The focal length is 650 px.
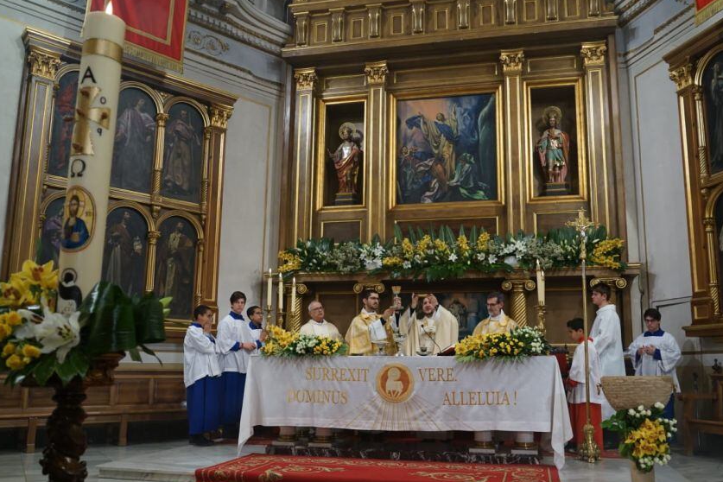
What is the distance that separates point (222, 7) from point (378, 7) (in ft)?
8.65

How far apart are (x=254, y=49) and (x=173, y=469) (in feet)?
25.8

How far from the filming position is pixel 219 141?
35.1ft

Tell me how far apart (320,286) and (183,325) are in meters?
2.21

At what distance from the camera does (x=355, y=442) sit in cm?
710

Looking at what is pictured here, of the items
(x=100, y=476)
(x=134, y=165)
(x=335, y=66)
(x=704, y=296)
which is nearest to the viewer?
(x=100, y=476)

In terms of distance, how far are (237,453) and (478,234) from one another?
5265mm

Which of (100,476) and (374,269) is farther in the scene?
(374,269)

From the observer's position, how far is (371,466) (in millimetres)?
5893

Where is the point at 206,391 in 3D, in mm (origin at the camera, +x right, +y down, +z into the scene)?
(-1952, 1910, 8199)

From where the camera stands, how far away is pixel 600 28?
403 inches

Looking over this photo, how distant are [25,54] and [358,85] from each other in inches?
203

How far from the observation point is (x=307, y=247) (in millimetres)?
10404

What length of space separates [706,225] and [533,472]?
4512 millimetres

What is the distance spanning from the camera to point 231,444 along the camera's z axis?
792 cm

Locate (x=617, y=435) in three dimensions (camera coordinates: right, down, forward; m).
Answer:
(3.34, 2.55, 8.21)

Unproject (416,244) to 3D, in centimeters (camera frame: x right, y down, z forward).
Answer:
(85, 6, 991)

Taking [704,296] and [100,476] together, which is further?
[704,296]

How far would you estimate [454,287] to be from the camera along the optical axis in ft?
32.7

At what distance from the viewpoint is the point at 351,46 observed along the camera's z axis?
11.3 metres

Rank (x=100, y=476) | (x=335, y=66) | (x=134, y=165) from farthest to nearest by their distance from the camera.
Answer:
(x=335, y=66) > (x=134, y=165) > (x=100, y=476)

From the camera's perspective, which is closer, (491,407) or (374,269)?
(491,407)

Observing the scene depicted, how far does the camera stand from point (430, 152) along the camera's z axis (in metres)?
11.0
